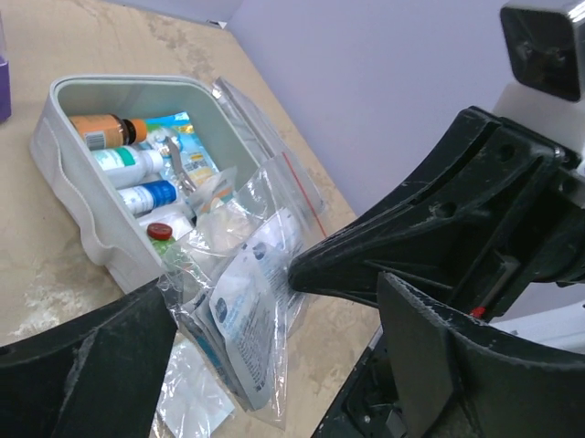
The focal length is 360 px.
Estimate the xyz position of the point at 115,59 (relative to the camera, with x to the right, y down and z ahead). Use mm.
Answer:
(-267, -238, 516)

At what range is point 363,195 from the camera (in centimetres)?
79.0

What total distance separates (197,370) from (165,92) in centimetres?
33.8

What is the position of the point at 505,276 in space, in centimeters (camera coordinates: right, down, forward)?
(9.5, 2.5, 16.3)

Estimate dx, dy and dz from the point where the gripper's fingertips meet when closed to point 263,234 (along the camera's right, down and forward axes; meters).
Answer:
(-0.009, -0.018, 0.028)

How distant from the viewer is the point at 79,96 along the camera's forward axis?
0.359 meters

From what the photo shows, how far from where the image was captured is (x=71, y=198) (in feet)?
1.057

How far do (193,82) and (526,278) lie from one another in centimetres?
45.0

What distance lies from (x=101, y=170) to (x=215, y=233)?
21.6 centimetres

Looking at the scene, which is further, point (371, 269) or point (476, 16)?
point (476, 16)

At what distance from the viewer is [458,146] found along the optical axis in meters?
0.168

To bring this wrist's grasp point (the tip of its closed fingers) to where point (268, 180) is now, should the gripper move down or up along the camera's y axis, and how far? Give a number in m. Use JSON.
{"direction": "up", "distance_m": 0.047}

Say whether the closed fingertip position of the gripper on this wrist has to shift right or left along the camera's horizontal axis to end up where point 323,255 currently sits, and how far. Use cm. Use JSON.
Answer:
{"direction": "right", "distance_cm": 2.0}

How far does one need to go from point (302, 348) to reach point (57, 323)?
0.961ft

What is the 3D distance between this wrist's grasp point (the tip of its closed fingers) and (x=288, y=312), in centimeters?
3.4

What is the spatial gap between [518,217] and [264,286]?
0.116m

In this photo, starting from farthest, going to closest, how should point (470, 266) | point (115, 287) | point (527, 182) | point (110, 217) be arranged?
point (115, 287), point (110, 217), point (470, 266), point (527, 182)

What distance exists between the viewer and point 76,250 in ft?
1.138

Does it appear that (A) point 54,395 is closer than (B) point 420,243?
Yes

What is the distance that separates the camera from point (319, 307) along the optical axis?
21.80 inches

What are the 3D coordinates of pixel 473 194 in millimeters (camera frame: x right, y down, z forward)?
(75, -12, 152)

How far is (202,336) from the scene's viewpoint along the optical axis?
0.122 metres

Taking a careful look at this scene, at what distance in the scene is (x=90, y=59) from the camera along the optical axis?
1.586ft

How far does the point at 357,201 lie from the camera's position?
800 millimetres

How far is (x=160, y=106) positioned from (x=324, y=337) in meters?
0.398

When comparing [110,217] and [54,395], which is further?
[110,217]

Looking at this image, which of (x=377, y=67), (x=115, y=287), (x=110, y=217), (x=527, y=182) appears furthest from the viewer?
(x=377, y=67)
